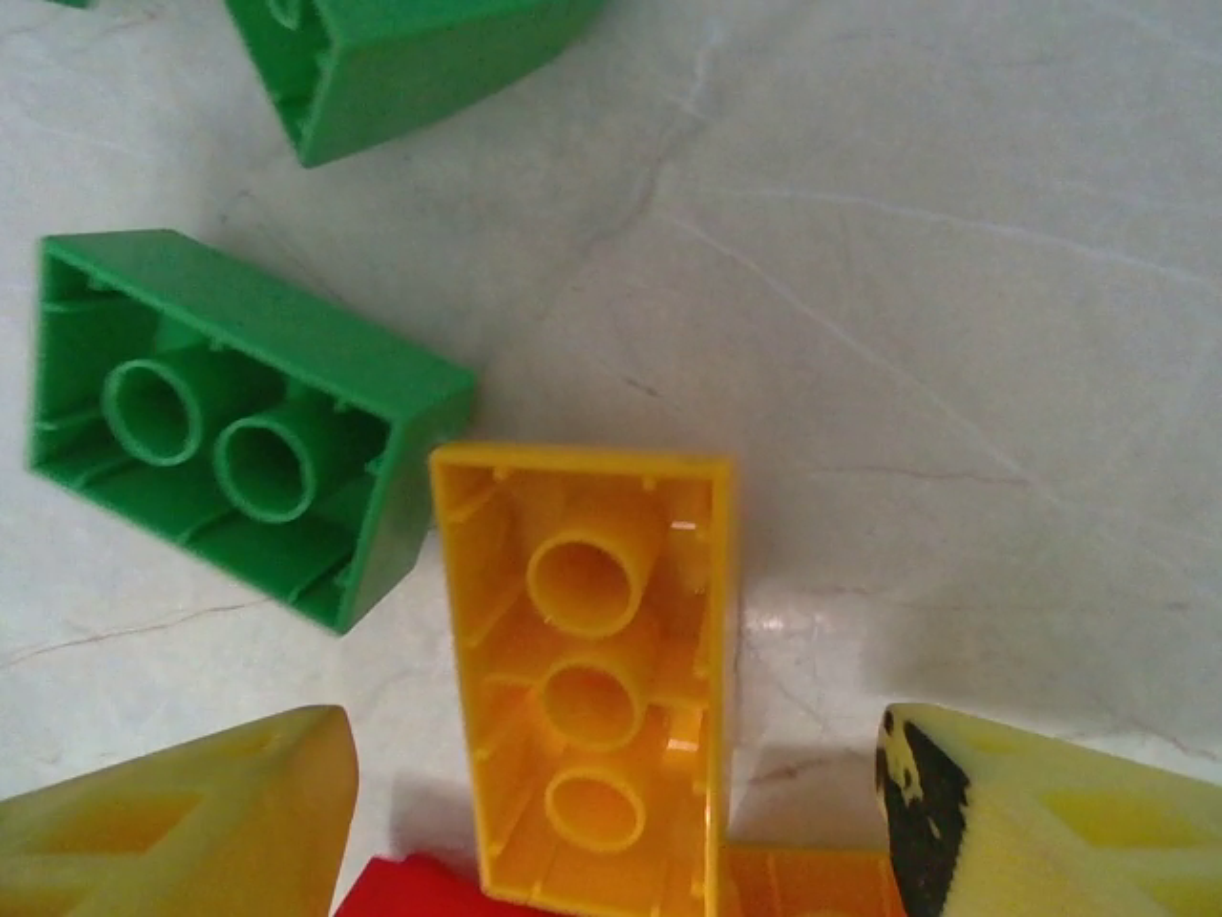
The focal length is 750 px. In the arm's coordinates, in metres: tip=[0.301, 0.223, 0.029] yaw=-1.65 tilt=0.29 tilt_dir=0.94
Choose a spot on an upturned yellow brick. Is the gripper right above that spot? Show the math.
Upturned yellow brick: at (592, 669)
Going straight down, the gripper lands at: (614, 744)
Offset right in the image ≈ -0.004 m
Offset up in the image ≈ 0.009 m
Image right, in the arm's axes = (cos(yaw), sin(yaw)) = (cos(-1.65), sin(-1.65)) = (-0.079, -0.997)
Image up, in the arm's axes = (-sin(yaw), cos(yaw)) = (0.997, -0.079)
Move = offset right × image right + offset up × image up = -0.004 × (-0.079, -0.997) + 0.009 × (0.997, -0.079) = (0.009, 0.003) m
Goal = tip + move = (0.301, 0.223) + (0.009, 0.003) = (0.310, 0.226) m
Distance to move = √(0.009² + 0.003²) = 0.009 m
Lined up (within 0.02 m)? 0.009 < 0.02, so yes
